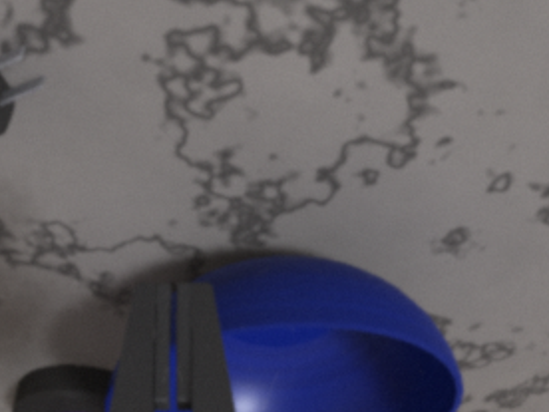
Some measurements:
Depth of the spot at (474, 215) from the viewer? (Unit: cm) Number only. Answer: 27.5
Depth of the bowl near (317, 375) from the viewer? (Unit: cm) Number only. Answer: 33.9
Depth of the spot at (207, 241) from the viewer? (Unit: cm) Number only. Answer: 27.7
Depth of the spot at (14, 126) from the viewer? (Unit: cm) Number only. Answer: 22.5
